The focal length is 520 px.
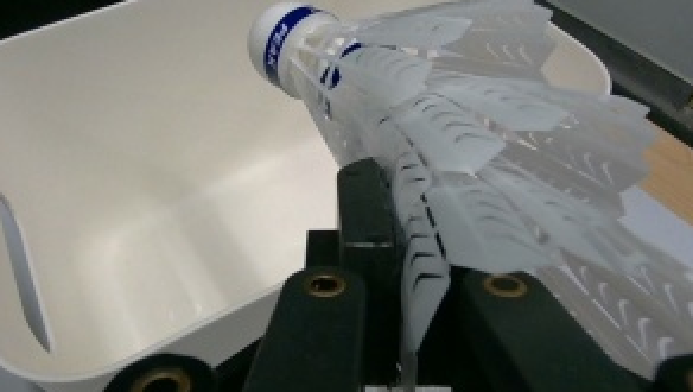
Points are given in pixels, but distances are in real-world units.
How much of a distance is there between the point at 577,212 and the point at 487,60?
0.194 feet

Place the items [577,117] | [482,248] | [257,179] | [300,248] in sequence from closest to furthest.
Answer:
[482,248] → [577,117] → [300,248] → [257,179]

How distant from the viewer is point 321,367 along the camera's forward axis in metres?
0.056

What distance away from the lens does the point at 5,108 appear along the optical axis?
241mm

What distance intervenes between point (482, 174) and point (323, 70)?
43mm

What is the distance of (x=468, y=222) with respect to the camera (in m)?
0.085

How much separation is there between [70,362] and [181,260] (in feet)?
0.374

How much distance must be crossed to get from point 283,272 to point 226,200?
6.9cm

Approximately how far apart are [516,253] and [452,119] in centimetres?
3.4

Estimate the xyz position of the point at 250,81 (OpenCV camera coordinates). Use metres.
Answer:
(-0.062, -0.073, 0.328)

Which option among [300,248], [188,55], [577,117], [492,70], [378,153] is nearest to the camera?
[378,153]

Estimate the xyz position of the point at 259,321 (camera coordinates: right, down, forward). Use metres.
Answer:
(-0.027, 0.040, 0.165)

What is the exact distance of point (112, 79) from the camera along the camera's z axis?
272 mm

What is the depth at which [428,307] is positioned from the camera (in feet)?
0.244

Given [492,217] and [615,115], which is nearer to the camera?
[492,217]

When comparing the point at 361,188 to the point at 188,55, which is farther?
the point at 188,55

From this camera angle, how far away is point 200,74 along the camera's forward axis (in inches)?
11.95

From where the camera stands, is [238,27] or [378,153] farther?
[238,27]

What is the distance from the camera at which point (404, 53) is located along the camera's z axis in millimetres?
120

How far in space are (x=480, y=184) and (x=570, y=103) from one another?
0.056 metres

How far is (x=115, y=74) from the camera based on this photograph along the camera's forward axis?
271 mm

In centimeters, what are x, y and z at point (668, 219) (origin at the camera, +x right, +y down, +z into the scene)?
(22.2, 1.6, 35.7)

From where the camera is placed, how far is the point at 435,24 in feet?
0.444
